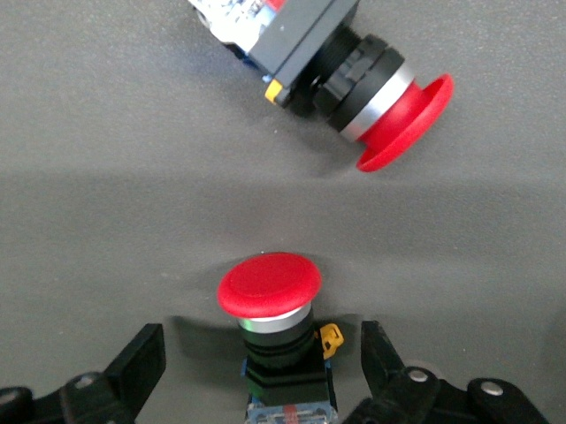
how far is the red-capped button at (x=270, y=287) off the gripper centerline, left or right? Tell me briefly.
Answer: 0.5 cm to the right to line up with the red-capped button at (x=270, y=287).
